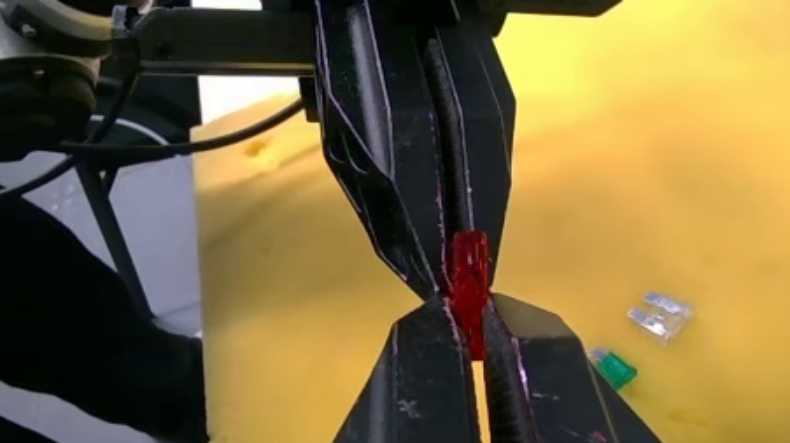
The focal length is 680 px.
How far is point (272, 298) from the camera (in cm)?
31.1
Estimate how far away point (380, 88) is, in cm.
11.5
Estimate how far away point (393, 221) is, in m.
0.109
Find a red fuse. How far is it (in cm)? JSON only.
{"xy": [470, 296], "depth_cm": 9.5}
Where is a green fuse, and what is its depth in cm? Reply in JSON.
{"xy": [626, 372], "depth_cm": 24.6}
